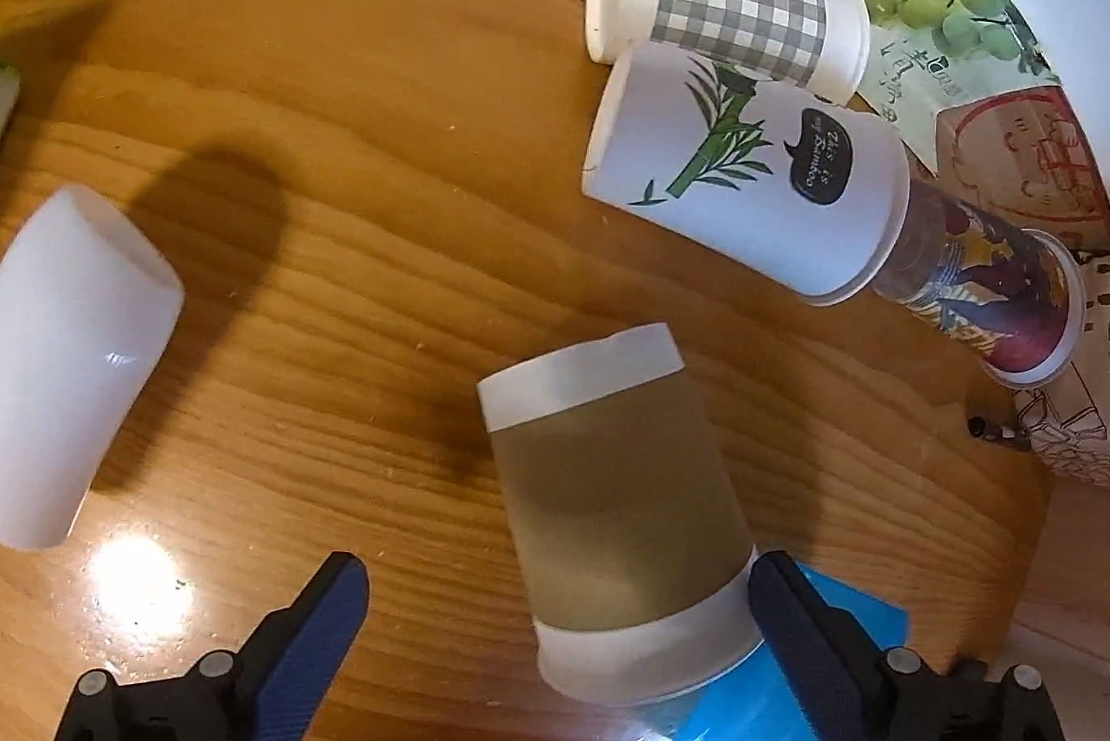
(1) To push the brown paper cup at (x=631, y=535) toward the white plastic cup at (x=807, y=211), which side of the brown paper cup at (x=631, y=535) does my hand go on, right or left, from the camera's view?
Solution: left
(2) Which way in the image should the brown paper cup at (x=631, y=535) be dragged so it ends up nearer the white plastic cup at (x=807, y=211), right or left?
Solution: right
